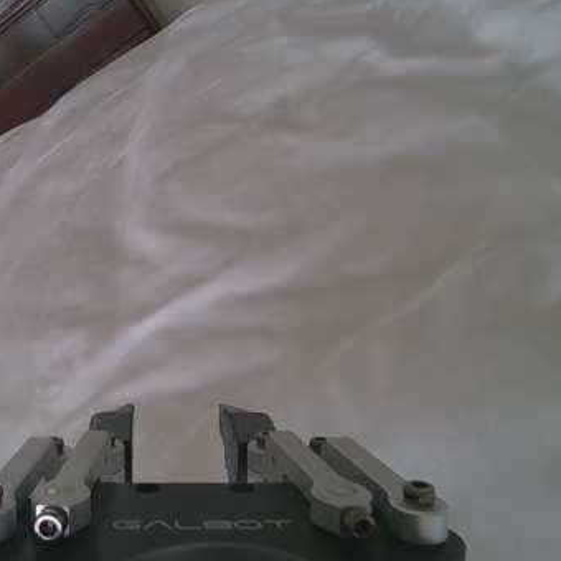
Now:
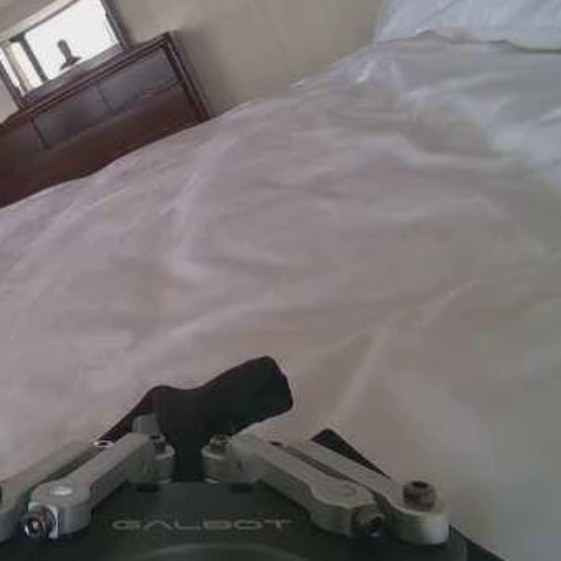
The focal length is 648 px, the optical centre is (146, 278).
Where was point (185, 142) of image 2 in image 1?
[132, 66]
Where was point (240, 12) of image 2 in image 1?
out of view
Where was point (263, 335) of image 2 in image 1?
[235, 332]
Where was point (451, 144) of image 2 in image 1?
[427, 43]
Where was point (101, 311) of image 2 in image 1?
[54, 302]
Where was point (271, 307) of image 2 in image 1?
[241, 290]
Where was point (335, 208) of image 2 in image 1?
[302, 144]
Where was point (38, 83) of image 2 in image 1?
out of view
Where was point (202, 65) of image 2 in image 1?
out of view
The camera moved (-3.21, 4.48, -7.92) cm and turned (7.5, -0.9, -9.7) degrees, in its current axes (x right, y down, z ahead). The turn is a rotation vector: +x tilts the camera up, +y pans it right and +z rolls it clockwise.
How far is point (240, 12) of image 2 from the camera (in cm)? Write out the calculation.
In image 1: out of view, so can't triangulate
Estimated depth ≈ 319.9 cm
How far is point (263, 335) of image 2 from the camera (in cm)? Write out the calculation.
In image 1: (235, 332)
Lens distortion: small
Corrected for the turn = (235, 332) rotated by (-7.5, 0.9, 9.7) degrees = (229, 434)
Shift in y = 434 - 335 = 99 px
Pixels from centre = 434 - 278 = 156 px
Depth = (focal length × move down - pixels from centre × move ahead) / shift = (648 × 4.48 - 156 × (-7.92)) / 99 = (2903.04 - (-1235.52)) / 99 = 4138.56 / 99 = 41.8 cm
